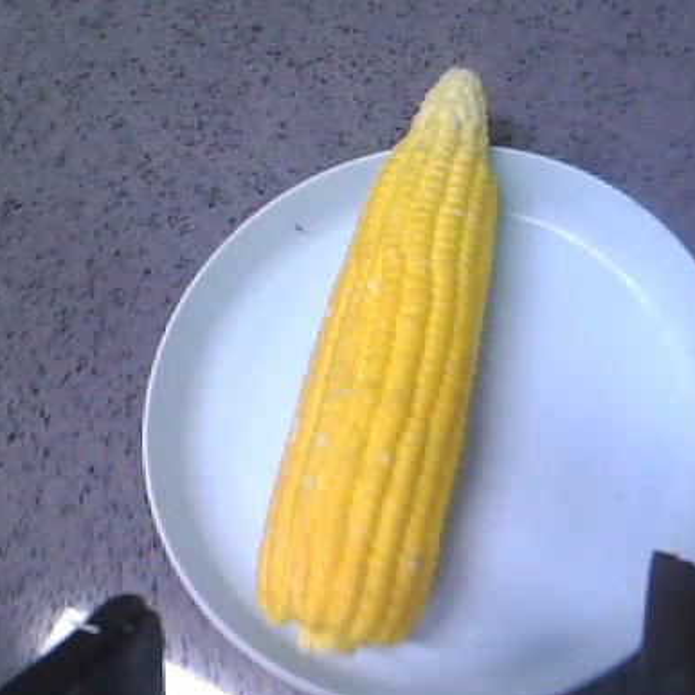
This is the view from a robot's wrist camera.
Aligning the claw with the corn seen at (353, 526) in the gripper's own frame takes 1 cm to the left and 4 cm down.
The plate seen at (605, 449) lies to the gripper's right.
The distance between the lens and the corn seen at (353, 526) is 24 cm.
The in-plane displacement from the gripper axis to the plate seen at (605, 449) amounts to 6 cm to the right and 4 cm down.
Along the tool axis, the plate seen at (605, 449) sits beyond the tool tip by 16 cm.
